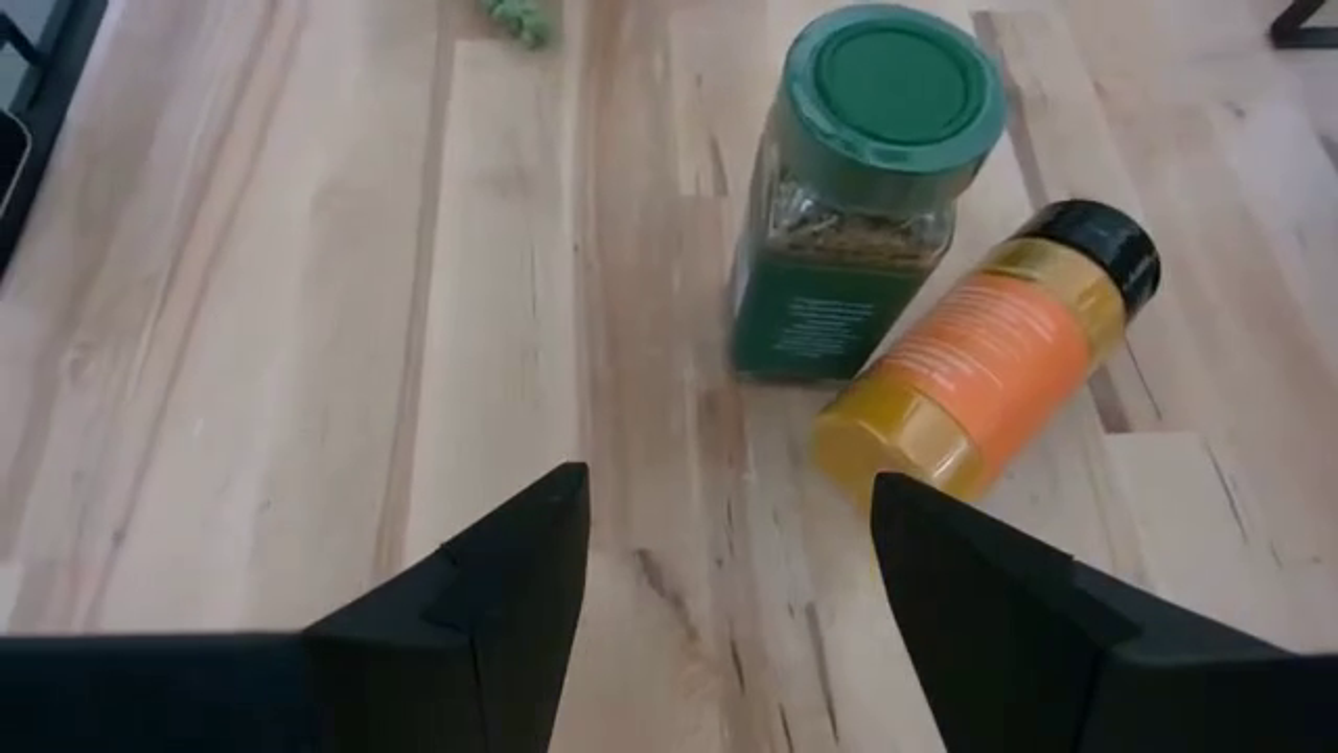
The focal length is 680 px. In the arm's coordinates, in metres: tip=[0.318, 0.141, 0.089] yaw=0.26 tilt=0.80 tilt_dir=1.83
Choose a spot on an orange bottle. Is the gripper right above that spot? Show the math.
Orange bottle: pixel (983, 367)
Where the gripper would land: (709, 585)
Gap right in the picture: about 0.071 m
Gap up in the picture: about 0.049 m
Picture right, in the arm's axes = (cos(yaw), sin(yaw)) = (cos(0.26), sin(0.26)) = (0.966, 0.257)
Picture up, in the arm's axes = (-sin(yaw), cos(yaw)) = (-0.257, 0.966)
Move = gap right * picture right + gap up * picture up = 0.071 * (0.966, 0.257) + 0.049 * (-0.257, 0.966) = (0.056, 0.066) m
Goal = tip + move = (0.318, 0.141) + (0.056, 0.066) = (0.374, 0.207) m
Length of the move = sqrt(0.056^2 + 0.066^2) = 0.087 m
Lined up (within 0.02 m)? 0.087 >= 0.02, so no
